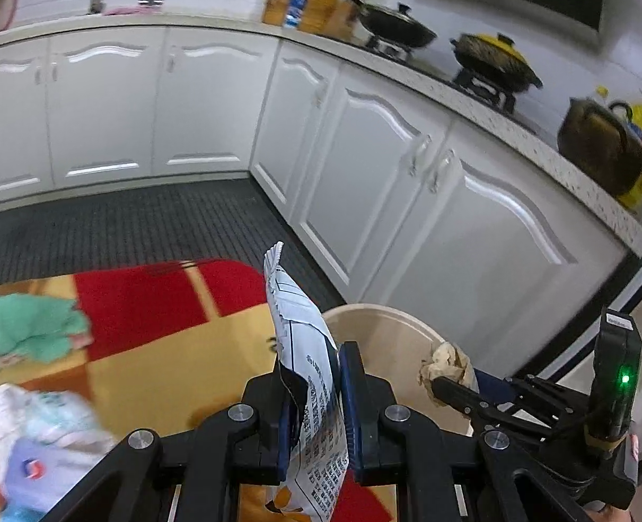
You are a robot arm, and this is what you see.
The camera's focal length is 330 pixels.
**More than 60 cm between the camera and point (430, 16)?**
Yes

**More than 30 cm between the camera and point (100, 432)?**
No

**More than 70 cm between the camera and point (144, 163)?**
Yes

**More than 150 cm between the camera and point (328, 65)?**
No

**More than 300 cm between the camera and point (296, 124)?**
No

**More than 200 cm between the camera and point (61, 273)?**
No

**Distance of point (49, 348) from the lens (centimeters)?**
About 20.1 cm.

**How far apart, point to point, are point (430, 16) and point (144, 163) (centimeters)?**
About 142.4 cm.

